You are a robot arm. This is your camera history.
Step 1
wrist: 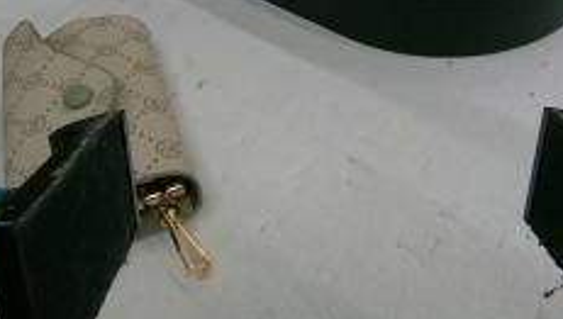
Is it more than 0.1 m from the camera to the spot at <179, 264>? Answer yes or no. Yes
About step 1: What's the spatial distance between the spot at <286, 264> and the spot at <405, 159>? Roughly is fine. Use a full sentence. distance from the spot at <286, 264> to the spot at <405, 159> is roughly 0.06 m
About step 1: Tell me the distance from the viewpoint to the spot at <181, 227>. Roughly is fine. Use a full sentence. From where the picture was taken, the spot at <181, 227> is about 0.18 m away.
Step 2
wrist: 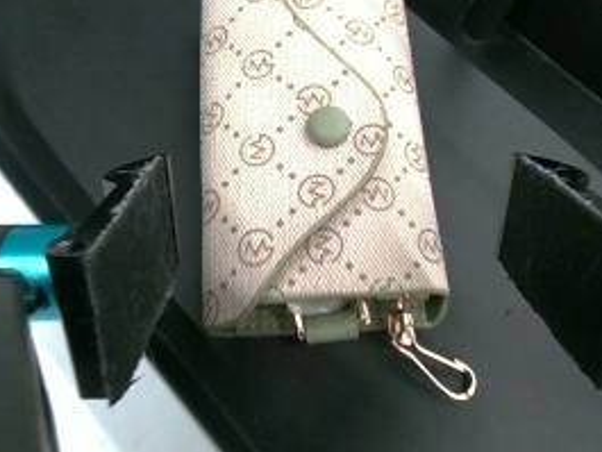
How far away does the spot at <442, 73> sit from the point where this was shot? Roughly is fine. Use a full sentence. In camera coordinates, the spot at <442, 73> has a depth of 0.16 m.
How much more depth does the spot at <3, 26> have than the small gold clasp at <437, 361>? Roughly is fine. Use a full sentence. Seen from the camera, the spot at <3, 26> lies further off than the small gold clasp at <437, 361> by about 0.03 m.
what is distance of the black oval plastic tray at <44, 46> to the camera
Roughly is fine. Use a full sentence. The black oval plastic tray at <44, 46> is at a depth of 0.16 m.
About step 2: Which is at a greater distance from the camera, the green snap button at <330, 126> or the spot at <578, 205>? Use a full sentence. Of the pair the green snap button at <330, 126> and the spot at <578, 205>, the one farther out is the green snap button at <330, 126>.
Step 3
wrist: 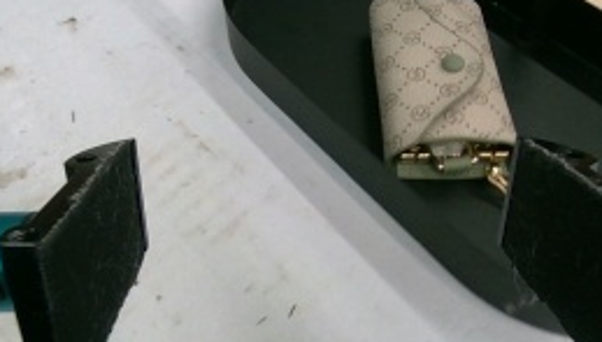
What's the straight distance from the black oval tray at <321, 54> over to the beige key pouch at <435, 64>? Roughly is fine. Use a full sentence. The real-world distance between the black oval tray at <321, 54> and the beige key pouch at <435, 64> is approximately 0.07 m.
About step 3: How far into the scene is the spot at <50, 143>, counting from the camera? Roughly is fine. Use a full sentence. Seen from the camera, the spot at <50, 143> lies at a depth of 0.25 m.
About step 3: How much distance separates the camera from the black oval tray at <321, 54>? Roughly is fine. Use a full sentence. The depth of the black oval tray at <321, 54> is 0.29 m.
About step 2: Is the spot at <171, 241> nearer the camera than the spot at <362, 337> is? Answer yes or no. Yes
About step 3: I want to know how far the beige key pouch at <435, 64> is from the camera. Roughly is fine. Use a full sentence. Measured from the camera, the beige key pouch at <435, 64> is 0.24 m away.
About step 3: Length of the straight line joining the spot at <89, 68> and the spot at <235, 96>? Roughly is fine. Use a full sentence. The distance separating the spot at <89, 68> and the spot at <235, 96> is roughly 0.09 m.
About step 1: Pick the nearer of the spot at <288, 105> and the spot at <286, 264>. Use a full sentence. Between the spot at <288, 105> and the spot at <286, 264>, the one that comes first in depth is the spot at <286, 264>.
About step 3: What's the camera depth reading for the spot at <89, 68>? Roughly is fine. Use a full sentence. The spot at <89, 68> is at a depth of 0.28 m.
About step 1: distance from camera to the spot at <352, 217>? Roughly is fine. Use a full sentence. The spot at <352, 217> lies at roughly 0.18 m from the camera.
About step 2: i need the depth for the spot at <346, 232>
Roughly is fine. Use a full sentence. From the lens, the spot at <346, 232> is about 0.11 m away.
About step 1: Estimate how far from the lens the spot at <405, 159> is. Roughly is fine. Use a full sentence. Looking through the camera, the spot at <405, 159> is about 0.19 m away.
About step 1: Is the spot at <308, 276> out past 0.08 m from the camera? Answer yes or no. Yes
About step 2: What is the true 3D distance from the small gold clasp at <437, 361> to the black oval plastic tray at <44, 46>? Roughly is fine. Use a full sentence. As the crow flies, the small gold clasp at <437, 361> to the black oval plastic tray at <44, 46> is 0.16 m.
